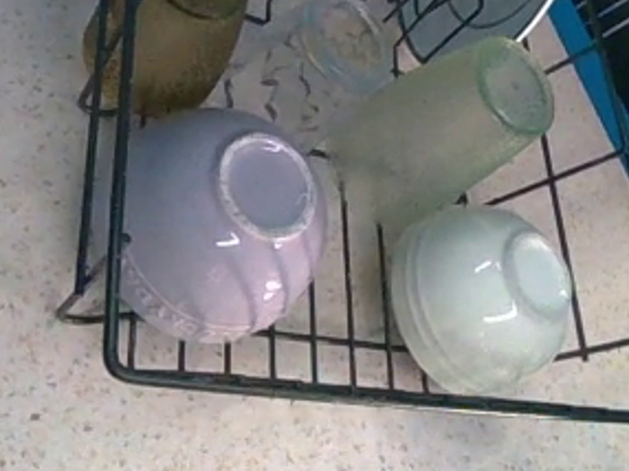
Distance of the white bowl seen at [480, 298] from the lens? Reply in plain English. The range from the camera to the white bowl seen at [480, 298] is 46.0 cm.
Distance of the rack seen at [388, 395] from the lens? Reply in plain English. The range from the camera to the rack seen at [388, 395] is 35.4 cm.
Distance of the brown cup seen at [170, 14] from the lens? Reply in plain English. The range from the camera to the brown cup seen at [170, 14] is 37.3 cm.
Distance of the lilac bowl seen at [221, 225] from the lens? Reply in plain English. The range from the camera to the lilac bowl seen at [221, 225] is 36.5 cm.
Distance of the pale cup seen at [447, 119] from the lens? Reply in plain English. The range from the camera to the pale cup seen at [447, 119] is 43.2 cm.
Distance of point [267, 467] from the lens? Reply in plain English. The range from the camera to point [267, 467] is 44.1 cm.
